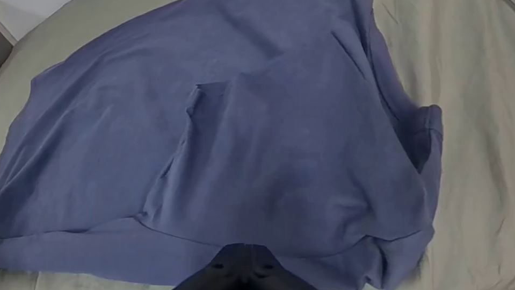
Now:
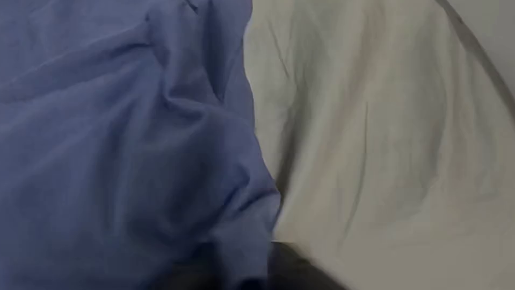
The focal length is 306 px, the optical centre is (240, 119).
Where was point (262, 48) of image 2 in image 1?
[382, 14]
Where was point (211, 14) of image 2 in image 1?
[353, 1]
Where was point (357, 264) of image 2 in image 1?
[445, 88]
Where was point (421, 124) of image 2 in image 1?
[468, 35]
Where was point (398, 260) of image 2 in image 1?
[465, 86]
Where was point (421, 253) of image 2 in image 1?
[476, 84]
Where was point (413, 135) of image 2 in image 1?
[464, 40]
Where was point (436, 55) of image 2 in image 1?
[476, 5]
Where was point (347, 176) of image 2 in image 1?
[433, 57]
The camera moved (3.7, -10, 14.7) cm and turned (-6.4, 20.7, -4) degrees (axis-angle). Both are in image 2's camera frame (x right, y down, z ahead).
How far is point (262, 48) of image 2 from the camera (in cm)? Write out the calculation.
Same point in image 1: (382, 14)
Lens distortion: too large to triangulate
Estimated depth ≈ 16.9 cm
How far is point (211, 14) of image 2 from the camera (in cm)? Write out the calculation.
Same point in image 1: (353, 1)
Lens distortion: too large to triangulate
Estimated depth ≈ 17.0 cm
